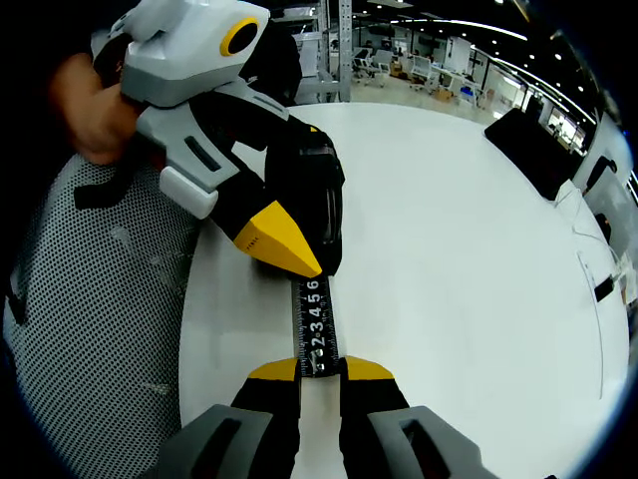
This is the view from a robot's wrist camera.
### Checking: how far is the point at 205,149 from my camera right now?
A: 8.8 centimeters
B: 12.8 centimeters
A: 8.8 centimeters

### I'd like to know which is nearer the camera: the point at 158,277 or the point at 327,225.
A: the point at 158,277
B: the point at 327,225
B: the point at 327,225

### Can you see whether the point at 327,300 or the point at 389,114 is farther from the camera?
A: the point at 389,114
B: the point at 327,300
A: the point at 389,114

### How far is the point at 310,383 from me, looking through this camera?
A: 4.1 centimeters
B: 6.9 centimeters
C: 11.6 centimeters
D: 19.4 centimeters
C: 11.6 centimeters

### Along the viewing direction, how far away is the point at 142,246?
A: 1.5 centimeters
B: 14.1 centimeters
C: 6.6 centimeters
D: 3.1 centimeters
B: 14.1 centimeters

